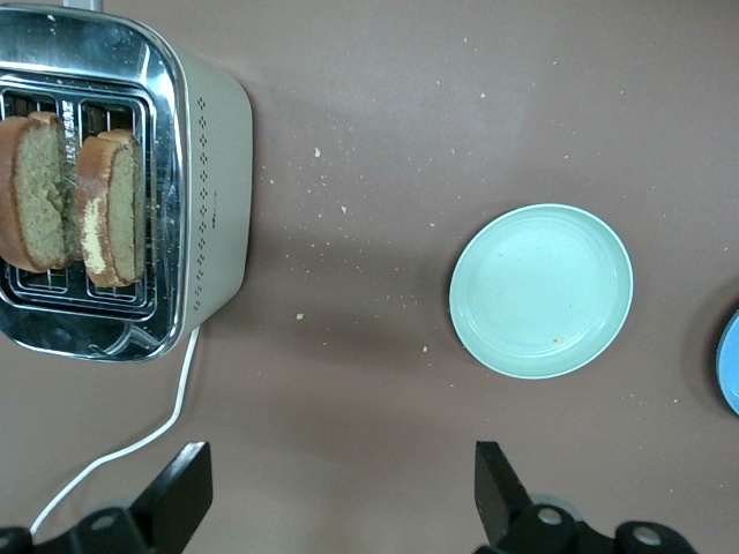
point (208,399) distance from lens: 550 mm.
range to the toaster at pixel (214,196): 367 mm.
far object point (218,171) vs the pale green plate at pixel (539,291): The pale green plate at pixel (539,291).
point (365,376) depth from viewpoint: 538 mm.
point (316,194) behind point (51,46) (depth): 200 mm.
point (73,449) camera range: 573 mm.
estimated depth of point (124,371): 543 mm.
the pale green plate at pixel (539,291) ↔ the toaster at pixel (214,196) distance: 355 mm.
